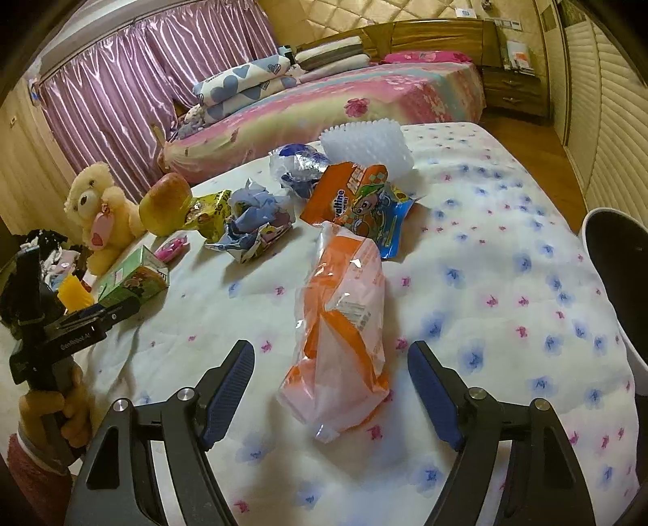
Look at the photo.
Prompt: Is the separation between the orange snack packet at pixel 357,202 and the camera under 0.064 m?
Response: No.

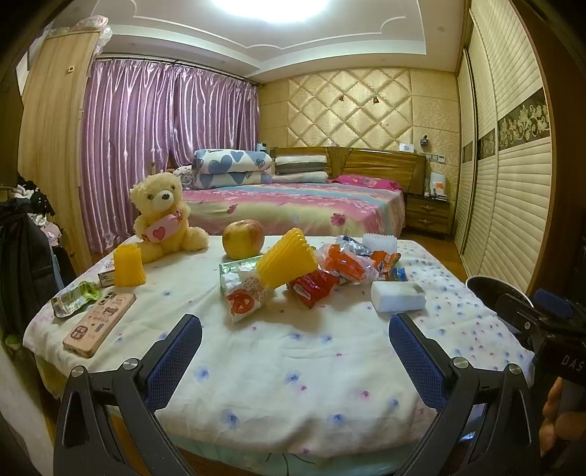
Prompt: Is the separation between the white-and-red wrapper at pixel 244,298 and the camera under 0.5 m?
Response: Yes.

